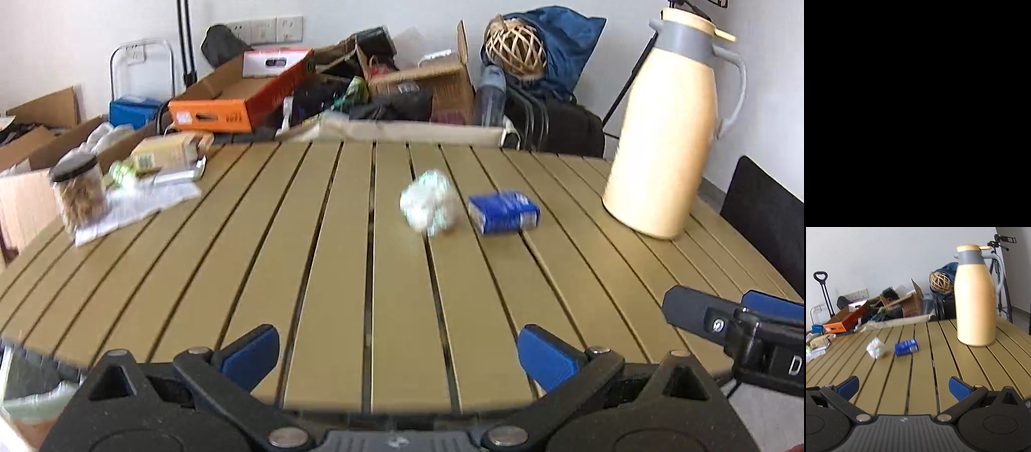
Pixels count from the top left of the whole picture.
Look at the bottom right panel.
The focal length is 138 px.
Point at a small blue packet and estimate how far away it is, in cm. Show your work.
Position in the image: (906, 347)
Edge pixels: (894, 351), (918, 344)
Span in the image = sqrt((918 - 894)**2 + (351 - 344)**2) = 25 px
Physical span ~ 7.7 cm
Depth = focal length * physical span / span in the image = 138 * 7.7 / 25 = 42.5 cm
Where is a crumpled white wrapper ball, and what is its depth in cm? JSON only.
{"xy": [876, 350], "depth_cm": 42.7}
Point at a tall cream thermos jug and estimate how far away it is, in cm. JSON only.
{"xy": [975, 294], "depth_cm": 33.1}
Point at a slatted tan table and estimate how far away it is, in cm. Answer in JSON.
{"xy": [950, 359], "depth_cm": 36.4}
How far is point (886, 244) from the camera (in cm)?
99.0
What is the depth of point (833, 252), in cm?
102.5
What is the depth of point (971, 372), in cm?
29.8
